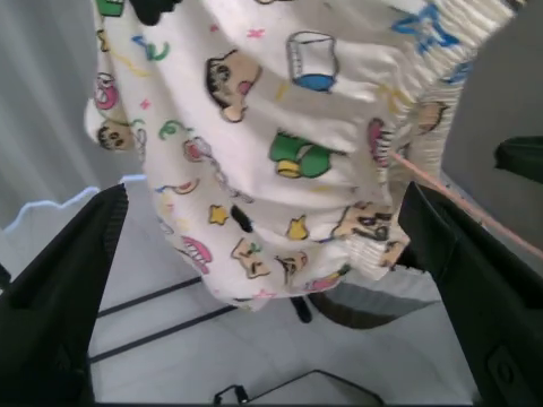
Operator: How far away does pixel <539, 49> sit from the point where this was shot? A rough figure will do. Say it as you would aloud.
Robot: One hundred twenty-three centimetres.
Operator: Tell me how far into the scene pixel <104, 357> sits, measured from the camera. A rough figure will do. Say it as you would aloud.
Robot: One hundred nine centimetres.
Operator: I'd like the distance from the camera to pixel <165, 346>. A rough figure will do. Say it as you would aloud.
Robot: One hundred thirteen centimetres.
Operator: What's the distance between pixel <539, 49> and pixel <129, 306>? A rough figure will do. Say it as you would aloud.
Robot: One hundred fifty-seven centimetres.
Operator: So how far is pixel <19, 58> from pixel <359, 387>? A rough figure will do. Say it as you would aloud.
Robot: One hundred thirty-nine centimetres.
